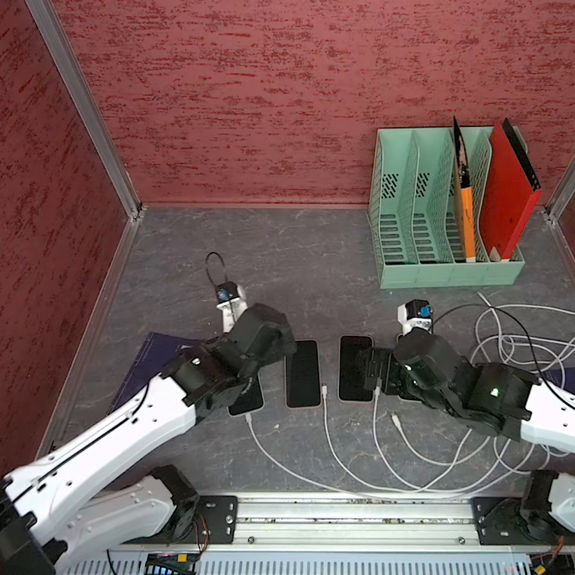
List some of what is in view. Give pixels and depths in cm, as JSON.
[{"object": "white charging cable loose end", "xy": [419, 454], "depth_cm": 82.0}, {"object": "green plastic file organizer", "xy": [418, 239], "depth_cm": 115.5}, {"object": "white charging cable", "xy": [272, 459], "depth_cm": 81.8}, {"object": "orange black book", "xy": [466, 213], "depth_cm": 89.3}, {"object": "red folder", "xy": [510, 190], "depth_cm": 93.0}]
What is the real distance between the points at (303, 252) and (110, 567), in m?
0.722
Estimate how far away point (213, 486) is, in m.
0.790
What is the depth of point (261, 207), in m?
1.251
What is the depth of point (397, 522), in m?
0.769
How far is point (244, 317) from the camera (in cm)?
58.8
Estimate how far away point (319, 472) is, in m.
0.807
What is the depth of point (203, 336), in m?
0.983
